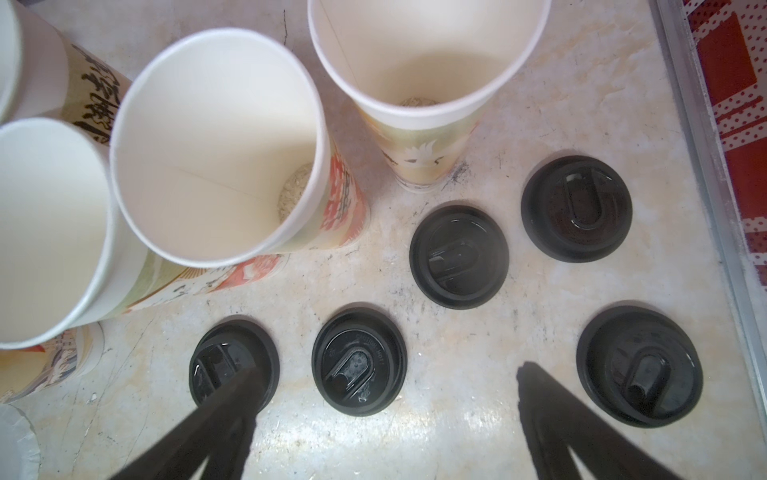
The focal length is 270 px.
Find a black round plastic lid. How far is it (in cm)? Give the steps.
Location: (358, 354)
Opposite edges: (312, 361), (406, 361)
Apparent size = 406 - 312 = 94 px
Actual size: about 8.5 cm
Distance = focal length * actual size / apparent size = 270 * 8.5 / 94 = 24.4 cm
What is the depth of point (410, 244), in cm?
26.3
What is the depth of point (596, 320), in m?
0.235
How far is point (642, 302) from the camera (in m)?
0.236
